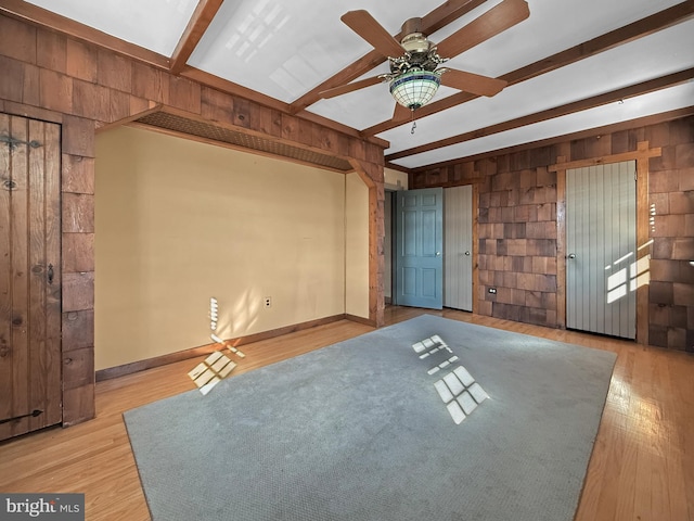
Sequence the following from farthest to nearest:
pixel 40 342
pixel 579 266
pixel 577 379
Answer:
pixel 579 266, pixel 577 379, pixel 40 342

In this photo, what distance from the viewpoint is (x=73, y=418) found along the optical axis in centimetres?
194

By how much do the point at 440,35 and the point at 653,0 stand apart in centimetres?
121

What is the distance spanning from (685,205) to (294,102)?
173 inches

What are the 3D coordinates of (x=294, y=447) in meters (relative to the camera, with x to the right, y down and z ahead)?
(-0.30, 1.08, 1.66)

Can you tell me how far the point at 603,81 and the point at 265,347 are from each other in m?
4.28

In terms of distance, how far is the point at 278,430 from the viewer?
71.9 inches

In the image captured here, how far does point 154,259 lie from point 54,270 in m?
1.03

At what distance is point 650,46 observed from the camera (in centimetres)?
212

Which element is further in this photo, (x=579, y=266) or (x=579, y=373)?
(x=579, y=266)

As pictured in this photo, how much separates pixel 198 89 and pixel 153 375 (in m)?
2.58

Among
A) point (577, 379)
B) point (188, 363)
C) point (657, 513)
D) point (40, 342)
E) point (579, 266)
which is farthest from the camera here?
point (579, 266)

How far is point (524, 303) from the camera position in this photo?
14.6ft

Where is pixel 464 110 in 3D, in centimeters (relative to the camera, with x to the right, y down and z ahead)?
(126, -161, 309)

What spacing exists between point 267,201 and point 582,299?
444cm

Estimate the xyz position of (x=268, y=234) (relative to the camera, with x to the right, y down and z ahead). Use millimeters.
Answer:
(-1032, -335, 3791)

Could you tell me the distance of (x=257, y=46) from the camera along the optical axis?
6.72 feet

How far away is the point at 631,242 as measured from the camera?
3533 millimetres

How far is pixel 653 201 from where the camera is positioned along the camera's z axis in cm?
339

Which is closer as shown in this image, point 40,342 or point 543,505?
point 543,505

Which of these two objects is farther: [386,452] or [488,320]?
[488,320]

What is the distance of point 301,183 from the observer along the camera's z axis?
413cm

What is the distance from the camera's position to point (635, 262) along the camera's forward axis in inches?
138
